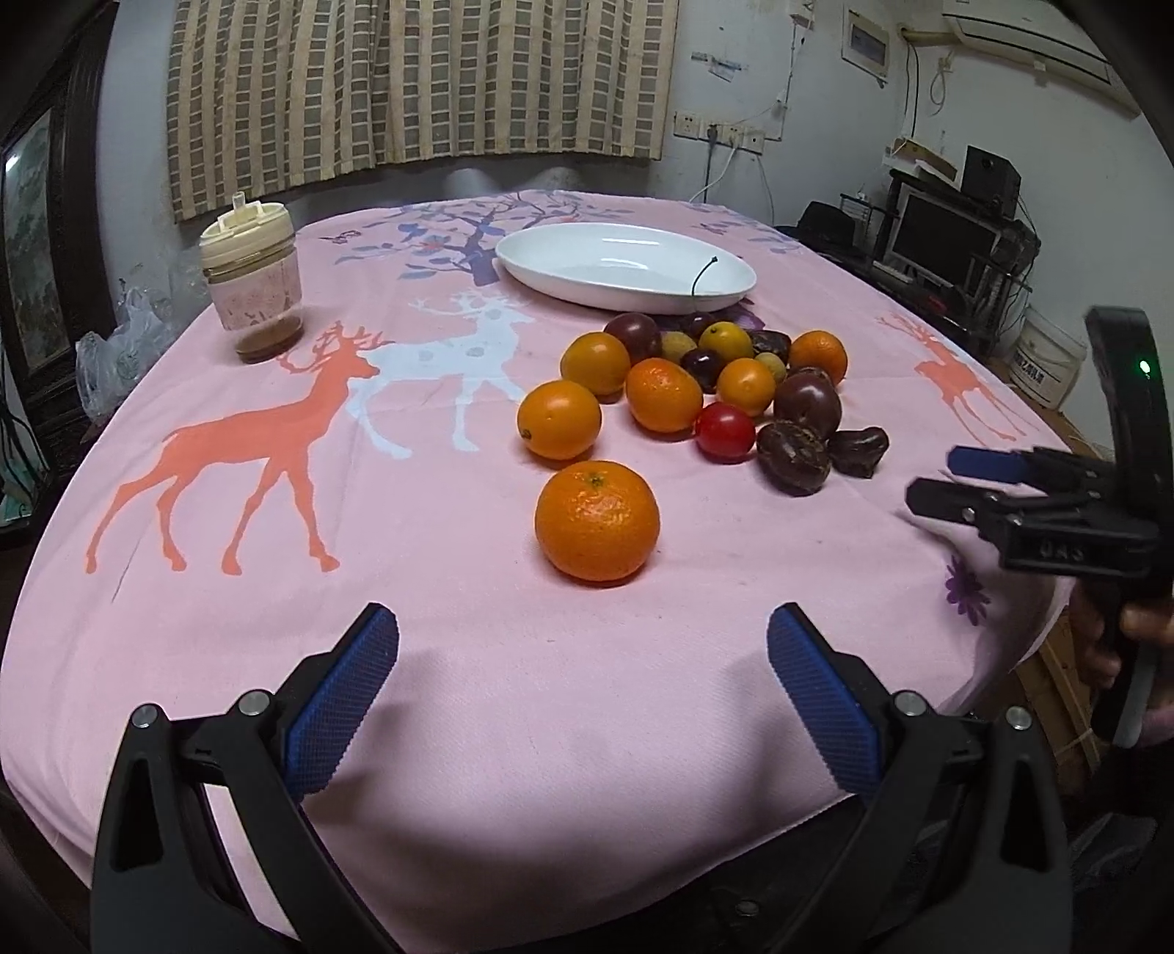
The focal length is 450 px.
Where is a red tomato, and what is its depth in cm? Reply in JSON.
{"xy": [724, 432], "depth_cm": 21.4}
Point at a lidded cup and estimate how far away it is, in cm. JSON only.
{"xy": [251, 277], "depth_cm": 24.0}
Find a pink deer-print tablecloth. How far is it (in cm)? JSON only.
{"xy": [439, 660], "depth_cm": 13.5}
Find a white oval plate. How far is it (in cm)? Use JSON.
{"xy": [623, 266], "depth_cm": 44.7}
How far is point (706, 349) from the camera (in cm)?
26.3
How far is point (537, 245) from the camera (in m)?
0.445
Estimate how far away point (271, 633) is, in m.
0.136
